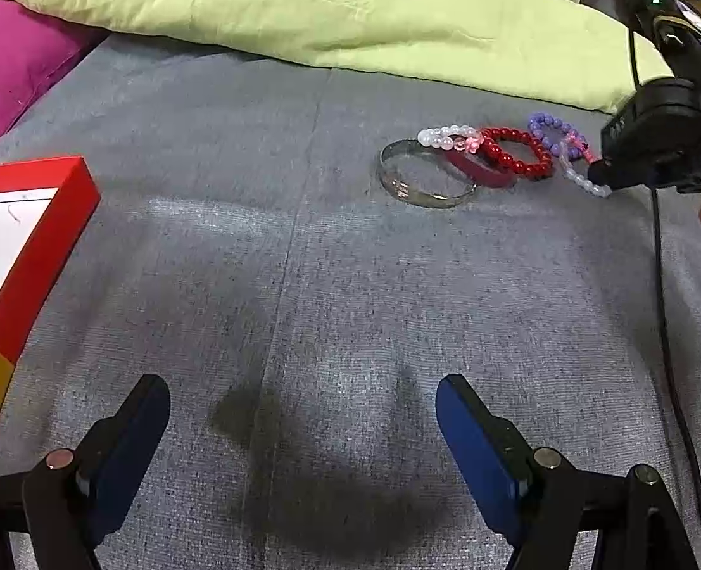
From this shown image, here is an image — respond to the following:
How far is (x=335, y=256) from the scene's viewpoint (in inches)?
7.09

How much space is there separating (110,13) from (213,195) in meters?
0.27

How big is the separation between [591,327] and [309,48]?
32.1cm

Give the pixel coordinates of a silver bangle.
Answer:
(394, 184)

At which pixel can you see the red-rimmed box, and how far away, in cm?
(47, 234), 14.1 cm

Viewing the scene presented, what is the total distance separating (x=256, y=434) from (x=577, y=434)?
0.412ft

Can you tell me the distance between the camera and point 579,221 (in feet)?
0.69

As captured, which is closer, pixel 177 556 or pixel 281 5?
pixel 177 556

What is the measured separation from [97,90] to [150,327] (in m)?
0.29

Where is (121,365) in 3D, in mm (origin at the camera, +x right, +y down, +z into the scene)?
(-90, 33, 133)

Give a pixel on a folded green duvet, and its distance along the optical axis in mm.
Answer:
(301, 4), 277 mm

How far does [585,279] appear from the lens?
0.594 ft

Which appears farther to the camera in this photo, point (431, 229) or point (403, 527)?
point (431, 229)

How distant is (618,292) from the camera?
6.98 inches

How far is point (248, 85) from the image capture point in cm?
29.2

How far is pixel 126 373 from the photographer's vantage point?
0.13 m

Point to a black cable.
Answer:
[664,328]

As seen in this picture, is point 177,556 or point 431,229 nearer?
point 177,556

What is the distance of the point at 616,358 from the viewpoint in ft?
0.50

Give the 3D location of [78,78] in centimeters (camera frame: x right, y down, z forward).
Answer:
(-28.0, -22.0, 29.3)

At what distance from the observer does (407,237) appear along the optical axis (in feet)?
0.63
